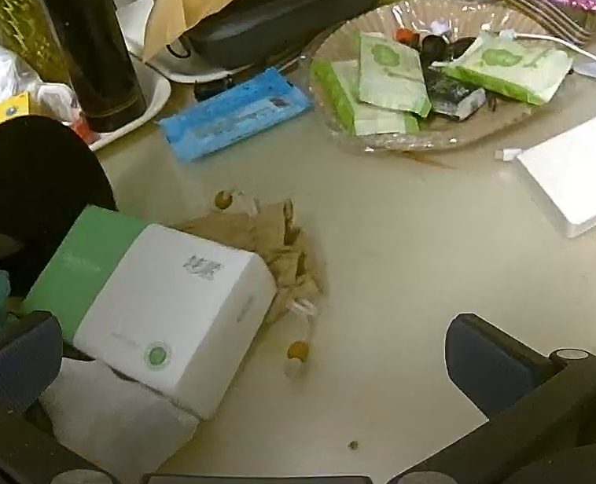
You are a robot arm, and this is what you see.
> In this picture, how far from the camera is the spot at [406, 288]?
about 37.1 cm
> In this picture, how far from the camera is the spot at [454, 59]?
about 51.9 cm
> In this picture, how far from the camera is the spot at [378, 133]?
about 45.8 cm
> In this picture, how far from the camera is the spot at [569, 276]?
about 35.1 cm
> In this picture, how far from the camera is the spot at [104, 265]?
about 34.4 cm
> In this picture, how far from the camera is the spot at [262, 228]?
about 36.2 cm
